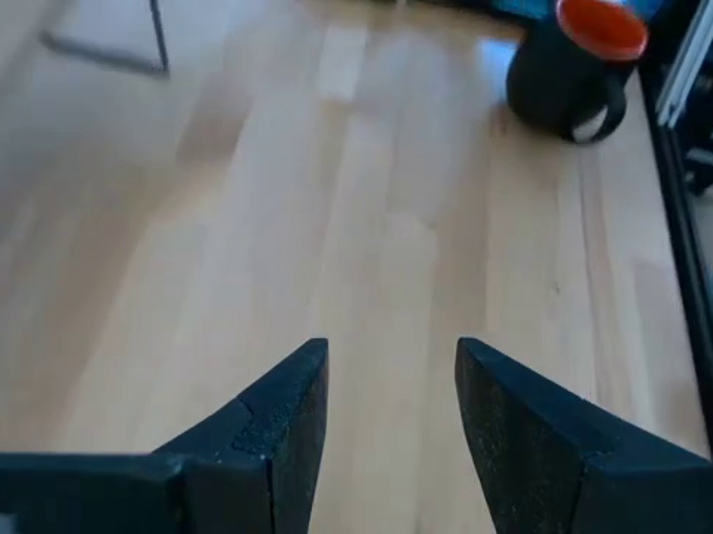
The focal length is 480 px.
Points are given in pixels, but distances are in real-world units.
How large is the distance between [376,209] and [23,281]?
0.276 meters

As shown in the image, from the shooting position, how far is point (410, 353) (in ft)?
1.196

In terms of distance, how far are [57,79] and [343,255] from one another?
30.3 centimetres

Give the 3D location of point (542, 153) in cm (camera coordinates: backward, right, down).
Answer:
(-49.0, 18.8, -11.5)

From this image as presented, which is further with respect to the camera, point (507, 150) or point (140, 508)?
point (507, 150)

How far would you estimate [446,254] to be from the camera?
1.352ft

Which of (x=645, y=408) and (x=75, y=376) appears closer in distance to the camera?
(x=75, y=376)

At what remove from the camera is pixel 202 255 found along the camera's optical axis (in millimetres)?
370

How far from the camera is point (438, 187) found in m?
0.444

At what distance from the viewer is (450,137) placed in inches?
18.73

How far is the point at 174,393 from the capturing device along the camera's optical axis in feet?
1.050

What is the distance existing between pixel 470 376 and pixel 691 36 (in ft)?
1.991

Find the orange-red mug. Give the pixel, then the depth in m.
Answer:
(578,67), 0.425 m

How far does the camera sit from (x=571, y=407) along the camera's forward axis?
7.2 cm

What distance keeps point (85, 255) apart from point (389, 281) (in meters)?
0.233

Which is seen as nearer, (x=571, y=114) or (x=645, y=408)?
(x=645, y=408)

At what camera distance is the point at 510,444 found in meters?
0.078

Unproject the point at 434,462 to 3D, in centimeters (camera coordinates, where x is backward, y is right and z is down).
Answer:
(-33.1, 5.4, 13.5)
